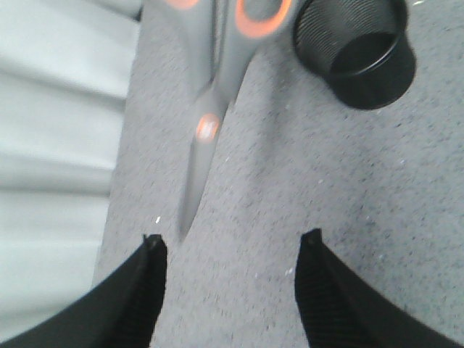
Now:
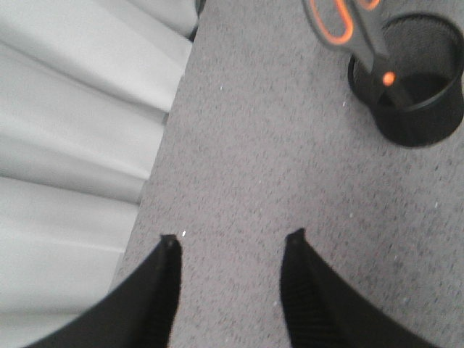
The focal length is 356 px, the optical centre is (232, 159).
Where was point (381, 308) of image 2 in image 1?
[357, 268]
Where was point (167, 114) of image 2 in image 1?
[123, 101]
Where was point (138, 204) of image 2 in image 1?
[108, 196]
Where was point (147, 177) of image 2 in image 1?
[113, 168]
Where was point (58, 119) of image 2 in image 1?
[3, 120]
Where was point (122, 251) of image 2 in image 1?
[99, 243]
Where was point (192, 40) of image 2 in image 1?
[139, 21]
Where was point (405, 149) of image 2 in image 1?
[365, 110]
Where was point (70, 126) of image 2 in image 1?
[19, 126]
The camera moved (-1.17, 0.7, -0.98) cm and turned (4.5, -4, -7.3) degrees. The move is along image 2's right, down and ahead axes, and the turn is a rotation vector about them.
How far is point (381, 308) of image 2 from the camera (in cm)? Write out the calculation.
Same point in image 1: (357, 268)
Lens distortion: small
With the camera's turn undone = (357, 268) rotated by (-4.5, 4, 7.3) degrees = (372, 320)
Parallax in y = 320 - 308 = 12 px
Pixels from centre = 320 - 159 = 161 px
Depth = (focal length × move down - pixels from centre × move ahead) / parallax = (356 × 0.7 - 161 × (-0.98)) / 12 = (249.2 - (-157.78)) / 12 = 406.98 / 12 = 33.9 cm
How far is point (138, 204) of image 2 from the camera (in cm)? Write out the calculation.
Same point in image 1: (108, 196)
Lens distortion: small
With the camera's turn undone = (108, 196) rotated by (-4.5, 4, 7.3) degrees = (129, 209)
Parallax in x = 129 - 138 = -9 px, too small to triangulate
Depth ≈ 54.6 cm
